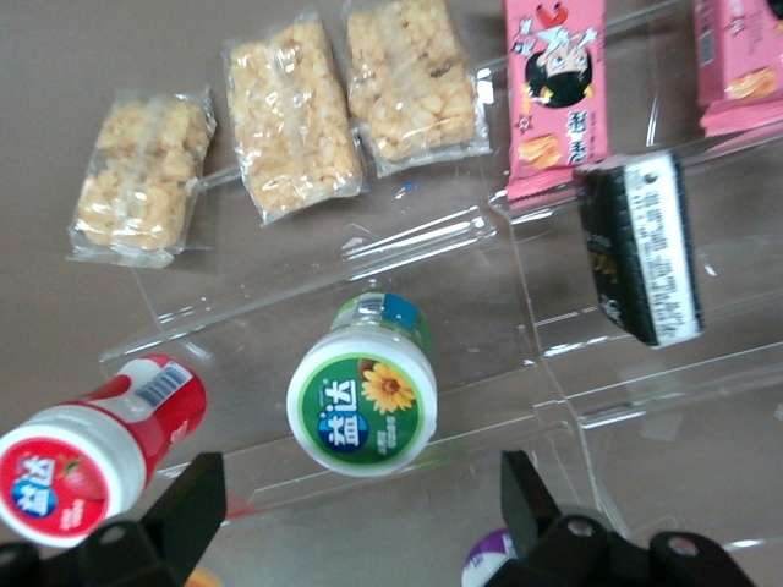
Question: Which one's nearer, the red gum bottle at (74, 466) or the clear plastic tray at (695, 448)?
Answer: The red gum bottle.

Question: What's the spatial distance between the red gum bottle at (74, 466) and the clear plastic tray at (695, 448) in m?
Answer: 0.381 m.

